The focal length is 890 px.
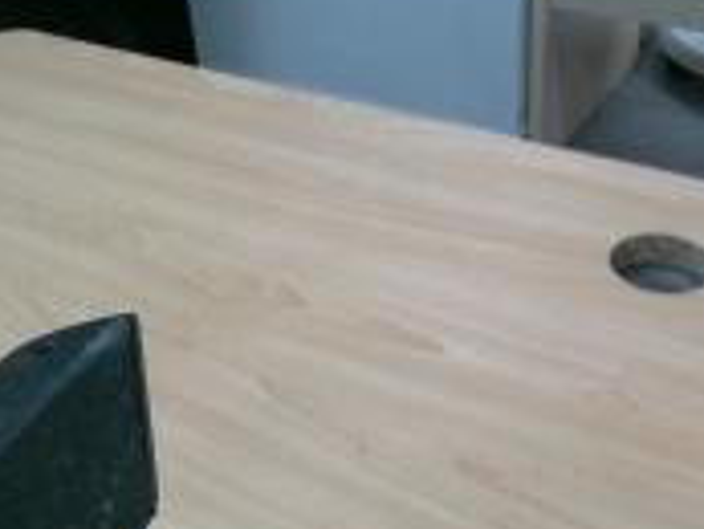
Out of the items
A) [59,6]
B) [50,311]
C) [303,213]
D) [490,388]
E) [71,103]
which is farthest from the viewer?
[59,6]

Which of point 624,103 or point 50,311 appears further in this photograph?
point 624,103

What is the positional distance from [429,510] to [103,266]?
21.9cm

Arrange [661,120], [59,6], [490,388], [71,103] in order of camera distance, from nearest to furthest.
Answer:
[490,388], [71,103], [59,6], [661,120]

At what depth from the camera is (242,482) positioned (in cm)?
32.2

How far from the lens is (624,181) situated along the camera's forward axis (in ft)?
1.556

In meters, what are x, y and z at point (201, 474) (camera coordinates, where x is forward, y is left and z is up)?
(0.328, 0.054, -0.077)

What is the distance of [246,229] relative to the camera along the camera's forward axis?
463 mm

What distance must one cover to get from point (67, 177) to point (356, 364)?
23.8 centimetres

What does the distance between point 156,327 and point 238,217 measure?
0.093 meters

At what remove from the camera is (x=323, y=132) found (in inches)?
21.46

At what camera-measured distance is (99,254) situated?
453mm

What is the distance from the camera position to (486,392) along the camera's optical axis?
1.141 feet

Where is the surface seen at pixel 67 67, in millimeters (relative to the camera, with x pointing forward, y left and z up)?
(660, 199, 139)

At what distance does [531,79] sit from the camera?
1.549 metres

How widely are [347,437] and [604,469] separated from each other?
9.6cm

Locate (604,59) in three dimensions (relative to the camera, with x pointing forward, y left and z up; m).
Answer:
(1.814, -0.529, 0.429)

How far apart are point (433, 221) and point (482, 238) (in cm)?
2.9

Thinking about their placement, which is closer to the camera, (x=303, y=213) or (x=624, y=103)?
(x=303, y=213)

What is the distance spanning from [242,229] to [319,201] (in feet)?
0.148

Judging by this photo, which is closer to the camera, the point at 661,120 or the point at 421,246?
the point at 421,246

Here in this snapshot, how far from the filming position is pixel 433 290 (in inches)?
15.99

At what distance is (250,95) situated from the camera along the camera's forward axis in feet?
1.958
